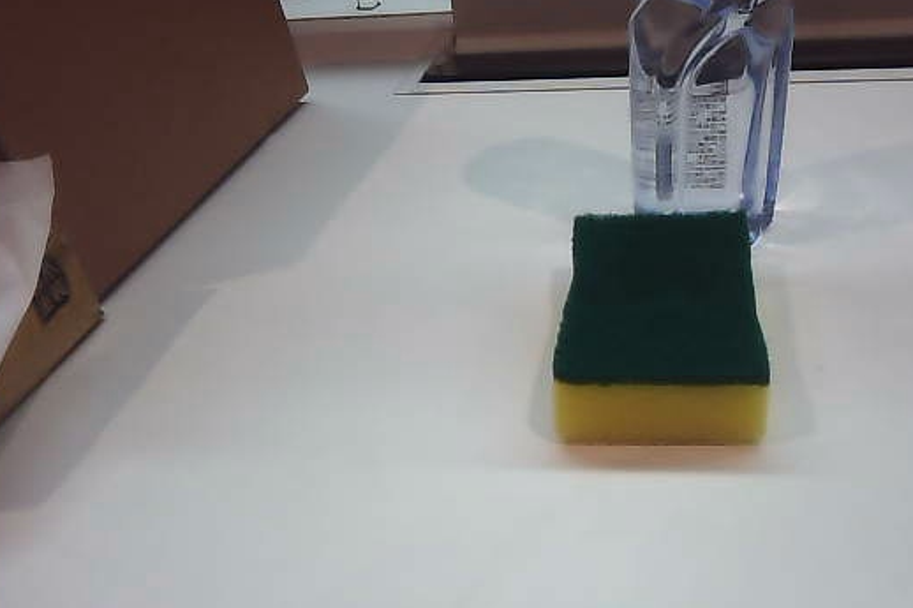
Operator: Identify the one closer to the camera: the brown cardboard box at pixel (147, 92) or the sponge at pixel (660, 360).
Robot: the sponge
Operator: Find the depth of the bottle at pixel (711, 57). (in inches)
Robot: 11.7 in
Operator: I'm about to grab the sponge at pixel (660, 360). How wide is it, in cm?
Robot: 6.7 cm
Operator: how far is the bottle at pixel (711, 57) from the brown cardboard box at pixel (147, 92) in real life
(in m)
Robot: 0.268 m
